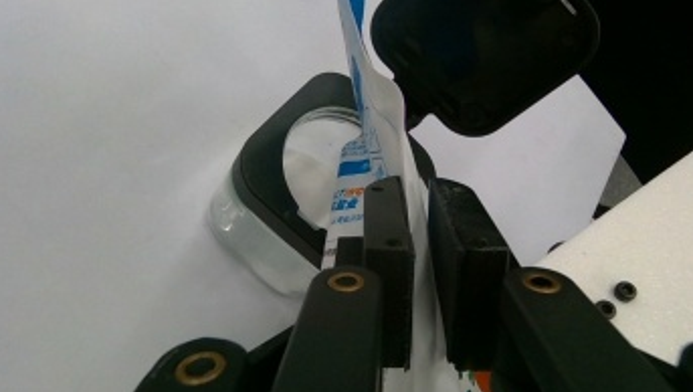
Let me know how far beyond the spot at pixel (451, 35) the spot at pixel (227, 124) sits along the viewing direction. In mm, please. 76
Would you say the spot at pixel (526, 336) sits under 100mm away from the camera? yep
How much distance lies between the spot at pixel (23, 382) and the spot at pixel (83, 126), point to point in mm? 116
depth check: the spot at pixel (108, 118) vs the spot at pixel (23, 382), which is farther spot at pixel (108, 118)
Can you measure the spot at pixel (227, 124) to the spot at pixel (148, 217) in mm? 67
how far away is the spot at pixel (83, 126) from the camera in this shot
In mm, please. 220
